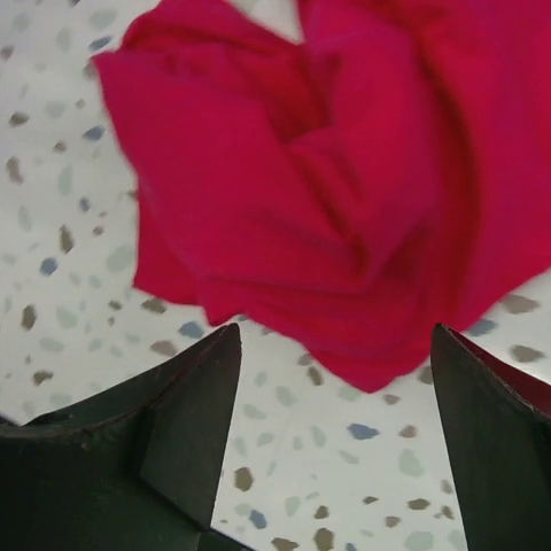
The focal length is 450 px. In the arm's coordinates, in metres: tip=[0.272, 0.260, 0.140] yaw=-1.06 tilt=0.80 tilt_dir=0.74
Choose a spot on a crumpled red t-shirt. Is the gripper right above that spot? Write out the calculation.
Crumpled red t-shirt: at (352, 172)
Spot straight below the gripper: (374, 299)
Error right in the picture ≈ -0.002 m
Error up in the picture ≈ 0.058 m
Picture right, in the arm's axes = (cos(yaw), sin(yaw)) = (cos(-1.06), sin(-1.06)) = (0.489, -0.872)
Picture up, in the arm's axes = (-sin(yaw), cos(yaw)) = (0.872, 0.489)
Move = error right * picture right + error up * picture up = -0.002 * (0.489, -0.872) + 0.058 * (0.872, 0.489) = (0.050, 0.030) m
Goal = tip + move = (0.272, 0.260) + (0.050, 0.030) = (0.322, 0.290) m
Length of the move = sqrt(0.050^2 + 0.030^2) = 0.058 m
Lined up (within 0.02 m)? 0.058 >= 0.02, so no
